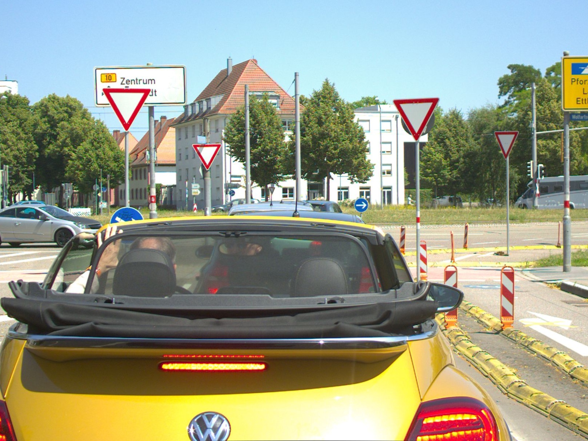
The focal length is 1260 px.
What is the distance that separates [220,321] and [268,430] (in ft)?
1.81

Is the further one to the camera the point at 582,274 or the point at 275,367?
the point at 582,274

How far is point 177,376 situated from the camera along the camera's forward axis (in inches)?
135

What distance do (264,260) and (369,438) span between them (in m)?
1.37

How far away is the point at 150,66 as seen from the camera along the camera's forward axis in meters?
25.5

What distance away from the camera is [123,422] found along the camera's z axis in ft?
11.0

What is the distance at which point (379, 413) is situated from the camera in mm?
3448

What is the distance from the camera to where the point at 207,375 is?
134 inches

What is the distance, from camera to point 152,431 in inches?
132

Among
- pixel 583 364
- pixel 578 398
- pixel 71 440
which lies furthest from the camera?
pixel 583 364

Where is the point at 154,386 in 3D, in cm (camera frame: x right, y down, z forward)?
(-39, 46, 348)

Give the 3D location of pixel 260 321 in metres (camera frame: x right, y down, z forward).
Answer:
(-0.10, 0.30, 3.83)

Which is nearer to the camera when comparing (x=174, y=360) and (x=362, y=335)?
(x=174, y=360)

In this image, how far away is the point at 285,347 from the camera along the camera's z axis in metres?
3.58

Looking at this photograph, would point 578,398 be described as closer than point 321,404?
No

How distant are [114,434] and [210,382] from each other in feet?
0.97

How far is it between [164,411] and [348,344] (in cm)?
56

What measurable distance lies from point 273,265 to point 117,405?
1274 millimetres

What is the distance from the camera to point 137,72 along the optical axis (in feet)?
83.5

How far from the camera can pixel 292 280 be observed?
464cm

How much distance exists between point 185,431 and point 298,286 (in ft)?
4.31

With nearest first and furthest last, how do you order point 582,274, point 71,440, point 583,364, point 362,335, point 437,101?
1. point 71,440
2. point 362,335
3. point 583,364
4. point 437,101
5. point 582,274

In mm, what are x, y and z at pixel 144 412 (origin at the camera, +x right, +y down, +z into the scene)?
(-401, 513, 3389)
